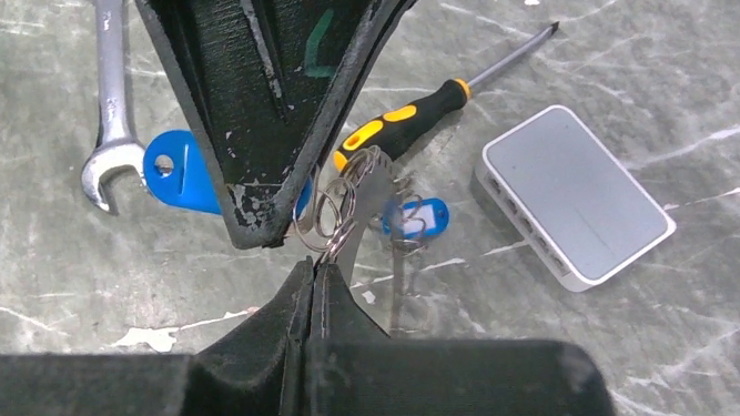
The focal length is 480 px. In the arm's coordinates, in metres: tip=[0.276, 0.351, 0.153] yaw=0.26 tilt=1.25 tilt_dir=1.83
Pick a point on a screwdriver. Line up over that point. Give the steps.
Screwdriver: at (393, 131)
Where the gripper would land: (334, 337)
Gap right in the picture ≈ 0.037 m
Gap up in the picture ≈ 0.120 m
Picture right, in the arm's axes = (cos(yaw), sin(yaw)) = (cos(0.26), sin(0.26)) = (0.966, 0.257)
Picture up, in the arm's axes = (-sin(yaw), cos(yaw)) = (-0.257, 0.966)
Move = gap right · picture right + gap up · picture up = 0.037 · (0.966, 0.257) + 0.120 · (-0.257, 0.966) = (0.005, 0.125) m
Goal = tip + move = (0.276, 0.351) + (0.005, 0.125) = (0.281, 0.476) m
Distance to move = √(0.005² + 0.125²) = 0.125 m
Lined up to begin with (within 0.02 m)? 0.125 ≥ 0.02, so no
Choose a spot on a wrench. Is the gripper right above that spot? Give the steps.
Wrench: at (119, 150)
Where the gripper would land: (334, 337)
Gap right in the picture ≈ -0.142 m
Gap up in the picture ≈ 0.120 m
Picture right, in the arm's axes = (cos(yaw), sin(yaw)) = (cos(0.26), sin(0.26)) = (0.966, 0.257)
Picture up, in the arm's axes = (-sin(yaw), cos(yaw)) = (-0.257, 0.966)
Move = gap right · picture right + gap up · picture up = -0.142 · (0.966, 0.257) + 0.120 · (-0.257, 0.966) = (-0.168, 0.079) m
Goal = tip + move = (0.276, 0.351) + (-0.168, 0.079) = (0.108, 0.430) m
Distance to move = √((-0.168)² + 0.079²) = 0.186 m
Lined up (within 0.02 m)? 0.186 ≥ 0.02, so no
